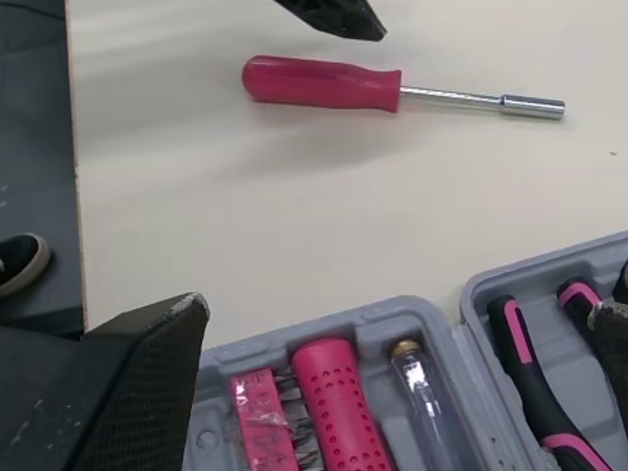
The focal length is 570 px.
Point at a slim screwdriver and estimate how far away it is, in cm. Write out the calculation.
Location: (274, 79)
Opposite edges: (244, 77), (564, 106)
Apparent size = √((564 - 244)² + (106 - 77)²) = 321 px
Actual size ≈ 17.4 cm
Distance from the camera = focal length × actual size / apparent size = 570 × 17.4 / 321 = 30.9 cm
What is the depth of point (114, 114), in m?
0.32
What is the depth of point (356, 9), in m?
0.25
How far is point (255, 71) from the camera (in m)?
0.31
